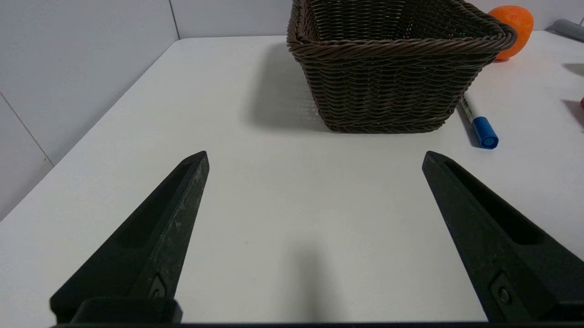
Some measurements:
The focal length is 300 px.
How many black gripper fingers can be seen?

There are two black gripper fingers.

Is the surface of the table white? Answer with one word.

Yes

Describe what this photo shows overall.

The photo looks out over a white tabletop from between two black gripper fingers. A dark brown woven basket stands toward the back, with a blue-capped marker beside it and a rounded orange object behind it. Pale grey panels or walls border the table.

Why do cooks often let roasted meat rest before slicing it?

Resting helps the meat hold on to its juices when it is cut.

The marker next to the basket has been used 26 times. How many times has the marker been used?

26 times

At what distance from the camera does the point at column 155, row 284 appear?

Seen from the camera, the point at column 155, row 284 lies at a depth of 8.0cm.

